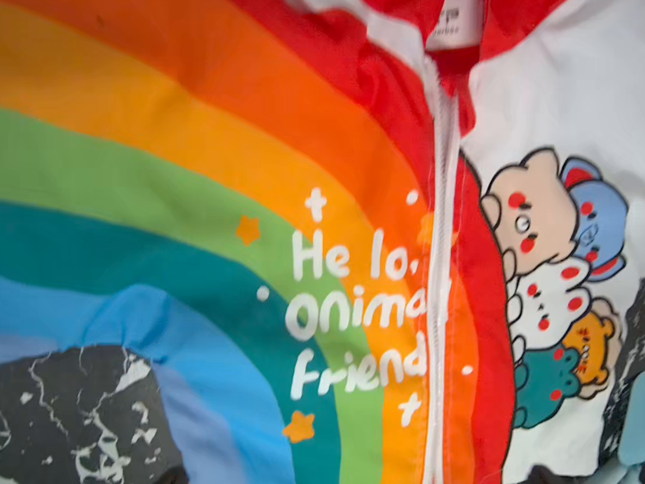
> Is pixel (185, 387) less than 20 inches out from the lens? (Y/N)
Y.
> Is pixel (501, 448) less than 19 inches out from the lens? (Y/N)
Y.
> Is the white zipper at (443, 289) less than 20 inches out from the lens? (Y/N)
Y.
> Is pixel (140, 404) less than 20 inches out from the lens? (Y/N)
Y.
